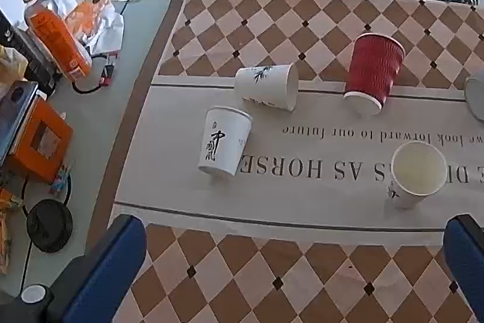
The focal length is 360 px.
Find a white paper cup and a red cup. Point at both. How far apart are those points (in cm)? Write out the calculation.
White paper cup: pixel (225, 124), depth ≈ 50.4 cm
Red cup: pixel (373, 69), depth ≈ 54.0 cm
Difference in the image plane ≈ 23.2 cm
Depth difference = 54.0 - 50.4 = 3.6 cm
Distance = √(difference in the image plane² + depth difference²) = √(23.2² + 3.6²) = 23.5 cm
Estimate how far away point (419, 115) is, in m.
0.57
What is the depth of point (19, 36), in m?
0.53
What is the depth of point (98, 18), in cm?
70.2
